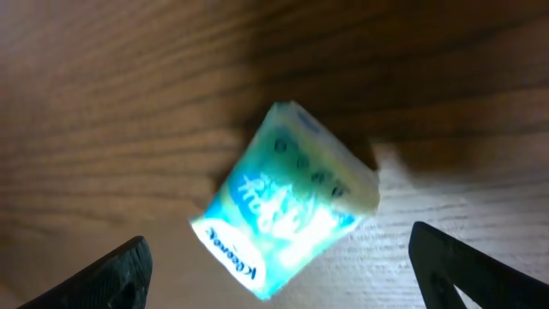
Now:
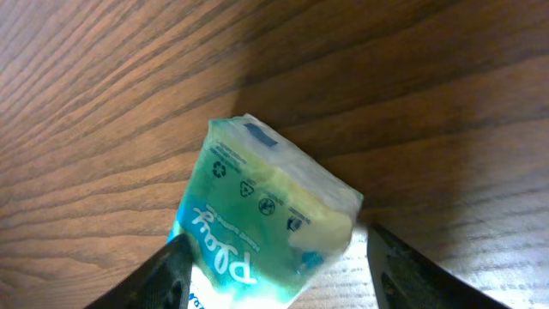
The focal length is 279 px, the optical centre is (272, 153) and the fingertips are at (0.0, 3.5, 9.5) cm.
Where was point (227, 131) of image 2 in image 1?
[287, 115]
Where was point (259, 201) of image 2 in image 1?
[312, 173]
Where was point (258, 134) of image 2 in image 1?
[306, 121]
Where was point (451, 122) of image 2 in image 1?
[460, 128]
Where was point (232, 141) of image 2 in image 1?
[291, 123]
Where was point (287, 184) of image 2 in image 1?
[334, 162]
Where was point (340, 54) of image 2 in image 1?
[371, 68]
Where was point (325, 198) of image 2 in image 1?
[360, 176]
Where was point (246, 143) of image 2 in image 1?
[302, 127]
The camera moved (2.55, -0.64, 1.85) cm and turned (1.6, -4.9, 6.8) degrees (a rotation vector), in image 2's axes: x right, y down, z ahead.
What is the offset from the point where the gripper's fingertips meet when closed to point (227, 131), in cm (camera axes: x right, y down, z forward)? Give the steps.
In image 1: (287, 115)
Lens distortion: small
Corrected for the turn = (287, 115) rotated by (-1.6, 4.9, -6.8) degrees = (307, 120)
Parallax in x = 307 - 227 = 80 px
Pixels from centre = 307 - 272 = 35 px
Depth = (focal length * move right - pixels from centre * move ahead) / parallax = (279 * 2.55 - 35 * 1.85) / 80 = (711.45 - 64.75) / 80 = 646.7 / 80 = 8.1 cm
Right of the camera = (x - centre x) * depth / focal length = (227 - 272) * 8.1 / 279 = -1.3 cm
Down from the camera = (y - centre y) * depth / focal length = (131 - 153) * 8.1 / 279 = -0.6 cm
Offset = (right, down, depth) - fingertips = (-1.3, -0.6, 8.1) - (0.0, 3.5, 9.5) = (-1.3, -4.1, -1.4) cm
Between the fingers? no
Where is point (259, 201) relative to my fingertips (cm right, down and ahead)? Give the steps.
In image 1: (312, 173)
Lens distortion: small
Corrected for the turn = (312, 173) rotated by (-1.6, 4.9, -6.8) degrees = (339, 175)
Parallax in x = 339 - 259 = 80 px
Pixels from centre = 339 - 272 = 67 px
Depth = (focal length * move right - pixels from centre * move ahead) / parallax = (279 * 2.55 - 67 * 1.85) / 80 = (711.45 - 123.95) / 80 = 587.5 / 80 = 7.3 cm
Right of the camera = (x - centre x) * depth / focal length = (259 - 272) * 7.3 / 279 = -0.3 cm
Down from the camera = (y - centre y) * depth / focal length = (201 - 153) * 7.3 / 279 = 1.3 cm
Offset = (right, down, depth) - fingertips = (-0.3, 1.3, 7.3) - (0.0, 3.5, 9.5) = (-0.3, -2.2, -2.2) cm
Between the fingers? no
